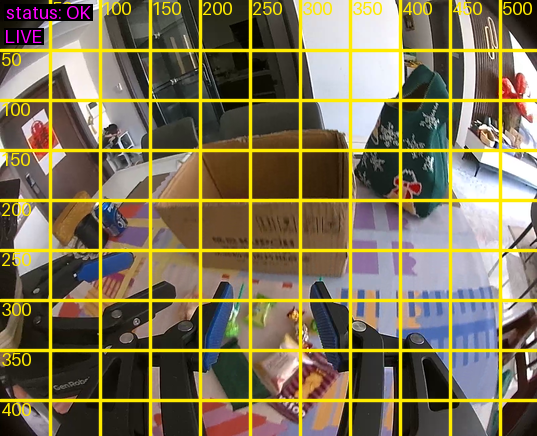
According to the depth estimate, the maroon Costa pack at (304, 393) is 6.9 inches from the camera.
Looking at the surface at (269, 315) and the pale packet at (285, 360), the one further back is the surface at (269, 315).
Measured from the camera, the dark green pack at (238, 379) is 7.8 inches away.
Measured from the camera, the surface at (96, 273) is 4.9 inches away.
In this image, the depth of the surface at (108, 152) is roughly 61.3 inches.
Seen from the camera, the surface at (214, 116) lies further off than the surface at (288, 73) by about 13.6 inches.
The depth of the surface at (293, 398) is 6.8 inches.
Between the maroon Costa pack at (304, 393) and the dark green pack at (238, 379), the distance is 3.1 inches.
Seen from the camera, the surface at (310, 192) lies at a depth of 13.4 inches.
